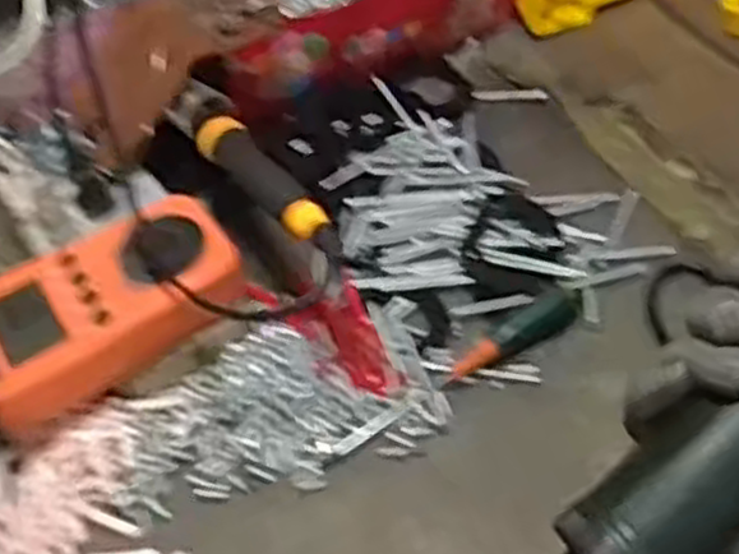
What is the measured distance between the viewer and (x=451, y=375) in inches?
19.42

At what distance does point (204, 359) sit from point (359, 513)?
4.24 inches

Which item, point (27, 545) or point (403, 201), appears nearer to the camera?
point (27, 545)

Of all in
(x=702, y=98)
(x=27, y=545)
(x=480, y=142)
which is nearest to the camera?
(x=27, y=545)

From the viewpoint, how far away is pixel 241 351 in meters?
0.502

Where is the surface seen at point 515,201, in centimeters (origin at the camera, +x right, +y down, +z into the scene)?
(8.0, -4.2, 54.0)

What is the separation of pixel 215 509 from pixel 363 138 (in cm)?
23.6

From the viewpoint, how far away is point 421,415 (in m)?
0.483

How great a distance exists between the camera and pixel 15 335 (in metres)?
0.447

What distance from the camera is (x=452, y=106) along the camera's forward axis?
60.0 cm

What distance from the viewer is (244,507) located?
0.461 metres

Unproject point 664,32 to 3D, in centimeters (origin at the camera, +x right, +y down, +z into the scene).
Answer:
(19.9, -16.5, 65.0)

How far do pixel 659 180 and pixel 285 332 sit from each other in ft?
0.768

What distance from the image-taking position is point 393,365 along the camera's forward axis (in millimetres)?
495

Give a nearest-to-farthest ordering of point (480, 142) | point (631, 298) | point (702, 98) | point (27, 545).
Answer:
point (27, 545) < point (631, 298) < point (480, 142) < point (702, 98)

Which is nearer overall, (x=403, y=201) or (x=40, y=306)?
(x=40, y=306)

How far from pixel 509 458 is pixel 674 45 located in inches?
12.81

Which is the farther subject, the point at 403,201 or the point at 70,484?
the point at 403,201

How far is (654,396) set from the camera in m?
0.360

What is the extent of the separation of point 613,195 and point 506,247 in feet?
0.246

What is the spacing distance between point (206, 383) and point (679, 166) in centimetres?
29.8

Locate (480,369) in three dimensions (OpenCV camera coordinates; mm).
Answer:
(55, 44, 493)

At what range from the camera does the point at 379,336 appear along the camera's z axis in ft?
1.651
